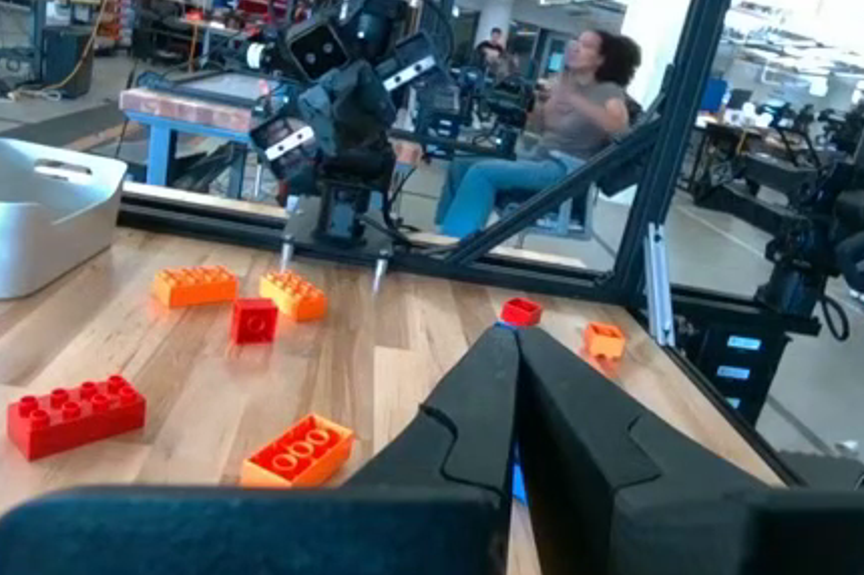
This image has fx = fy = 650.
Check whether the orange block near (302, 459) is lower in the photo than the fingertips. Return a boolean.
True
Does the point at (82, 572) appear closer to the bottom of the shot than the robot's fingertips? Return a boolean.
True
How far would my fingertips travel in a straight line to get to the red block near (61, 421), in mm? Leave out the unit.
354
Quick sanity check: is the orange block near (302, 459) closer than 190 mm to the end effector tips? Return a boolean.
False
